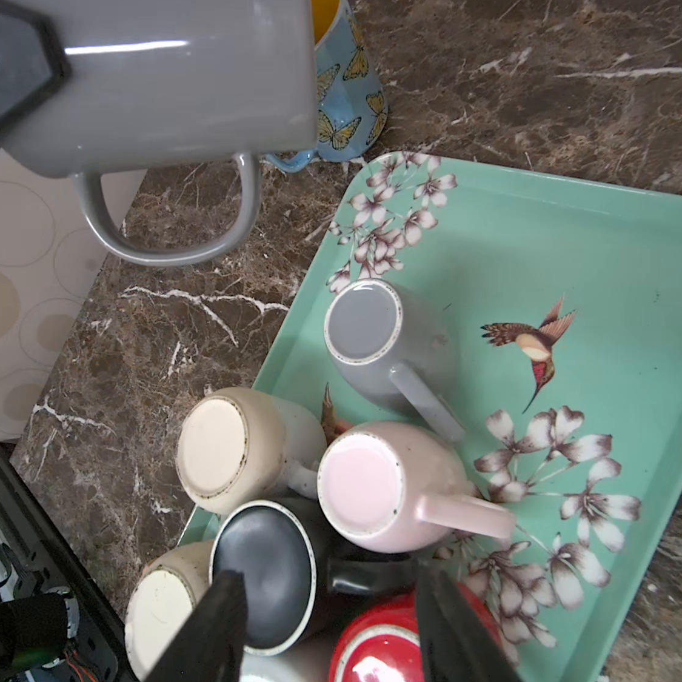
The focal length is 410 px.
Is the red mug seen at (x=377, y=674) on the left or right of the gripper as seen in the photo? Right.
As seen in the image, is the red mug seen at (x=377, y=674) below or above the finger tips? Below.
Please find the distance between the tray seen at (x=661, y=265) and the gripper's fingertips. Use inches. 11.9 in.
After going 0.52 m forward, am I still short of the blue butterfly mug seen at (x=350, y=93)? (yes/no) No.
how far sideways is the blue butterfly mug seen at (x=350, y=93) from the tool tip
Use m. Right by 0.014 m.
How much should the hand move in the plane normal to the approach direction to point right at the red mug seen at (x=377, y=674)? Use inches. Right by 0.9 in / down by 5.6 in.
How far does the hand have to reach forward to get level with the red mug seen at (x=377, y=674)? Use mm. 58 mm.
